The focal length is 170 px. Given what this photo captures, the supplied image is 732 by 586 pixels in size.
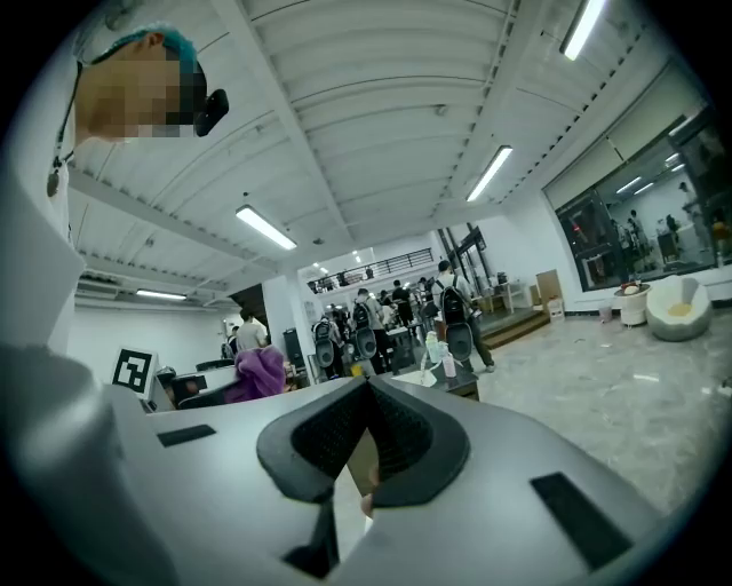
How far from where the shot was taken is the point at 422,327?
3.79 m

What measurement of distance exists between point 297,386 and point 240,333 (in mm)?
1774

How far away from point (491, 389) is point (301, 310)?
3.53 metres

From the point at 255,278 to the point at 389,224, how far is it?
3.37 metres

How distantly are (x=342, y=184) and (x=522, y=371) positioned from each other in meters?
3.28

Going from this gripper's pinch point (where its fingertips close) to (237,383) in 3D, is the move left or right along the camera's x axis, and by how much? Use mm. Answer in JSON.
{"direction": "left", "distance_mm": 178}

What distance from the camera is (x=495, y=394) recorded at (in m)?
1.44

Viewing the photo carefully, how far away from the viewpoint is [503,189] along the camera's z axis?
2.80 meters

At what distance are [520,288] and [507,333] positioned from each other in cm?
147.7

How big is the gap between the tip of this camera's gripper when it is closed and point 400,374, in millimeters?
1175

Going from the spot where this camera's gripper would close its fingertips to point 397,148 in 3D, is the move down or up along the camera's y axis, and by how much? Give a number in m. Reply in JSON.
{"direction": "up", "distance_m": 1.695}

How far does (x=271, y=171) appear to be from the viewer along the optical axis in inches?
58.40

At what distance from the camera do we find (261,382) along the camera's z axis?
0.21m

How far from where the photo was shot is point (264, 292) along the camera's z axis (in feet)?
12.77

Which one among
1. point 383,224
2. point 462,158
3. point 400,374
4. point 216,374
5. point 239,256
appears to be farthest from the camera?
point 383,224

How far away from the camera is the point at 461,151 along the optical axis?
5.785 ft

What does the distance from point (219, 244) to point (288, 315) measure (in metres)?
2.14

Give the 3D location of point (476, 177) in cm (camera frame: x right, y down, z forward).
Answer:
(179.5, -189.2, 228.7)

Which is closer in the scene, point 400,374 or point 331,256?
point 400,374

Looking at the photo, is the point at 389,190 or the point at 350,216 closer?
the point at 389,190

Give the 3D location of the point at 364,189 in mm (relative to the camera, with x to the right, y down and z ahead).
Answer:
(-49, -1447, 2231)

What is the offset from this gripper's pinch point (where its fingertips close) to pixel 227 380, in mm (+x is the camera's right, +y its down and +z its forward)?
(-188, 69, 79)

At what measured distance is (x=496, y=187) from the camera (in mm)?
2702

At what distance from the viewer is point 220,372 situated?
0.18 m

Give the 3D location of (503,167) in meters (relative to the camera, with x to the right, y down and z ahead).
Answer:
(2.323, -2.131, 2.121)

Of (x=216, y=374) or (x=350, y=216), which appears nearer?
(x=216, y=374)

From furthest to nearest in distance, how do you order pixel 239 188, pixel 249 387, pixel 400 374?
1. pixel 239 188
2. pixel 400 374
3. pixel 249 387
